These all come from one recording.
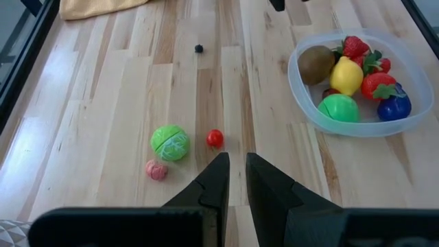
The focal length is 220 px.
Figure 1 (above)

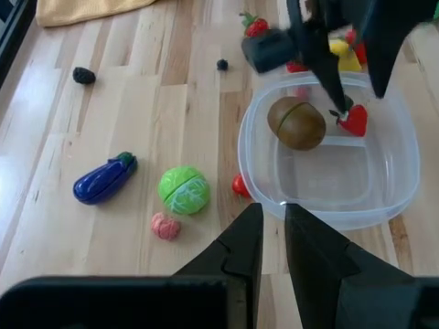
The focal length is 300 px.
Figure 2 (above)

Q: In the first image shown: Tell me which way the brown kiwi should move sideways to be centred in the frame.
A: Left
